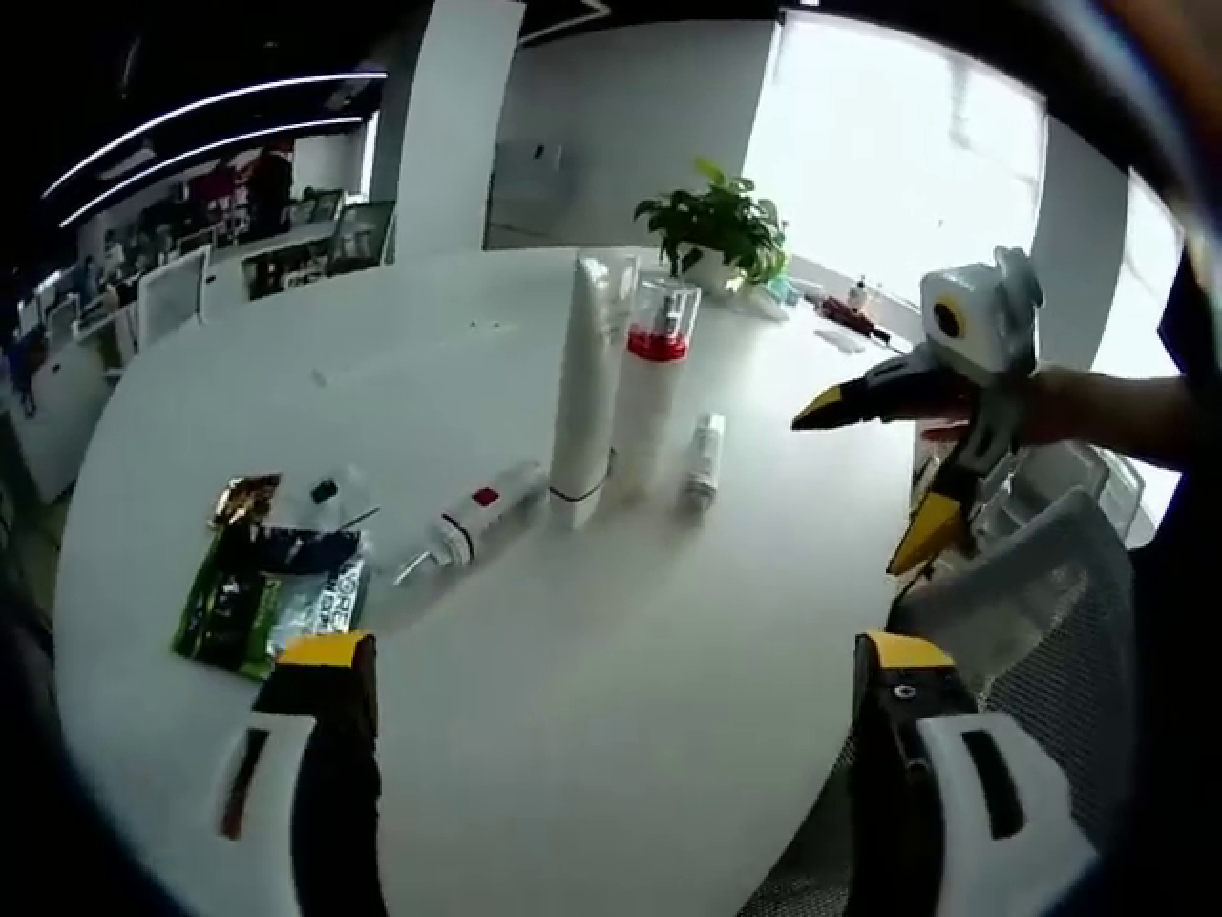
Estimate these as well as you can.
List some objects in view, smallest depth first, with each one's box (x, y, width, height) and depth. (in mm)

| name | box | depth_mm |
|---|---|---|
| white squeeze tube | [550, 254, 88, 275] | 182 |
| white squeeze tube | [393, 460, 155, 126] | 226 |
| clear bottle with red band | [611, 277, 90, 220] | 239 |
| small white tube | [682, 413, 44, 99] | 303 |
| green potted plant | [634, 159, 153, 137] | 835 |
| gray mesh chair | [327, 201, 68, 76] | 1534 |
| gray mesh chair | [309, 189, 35, 33] | 2211 |

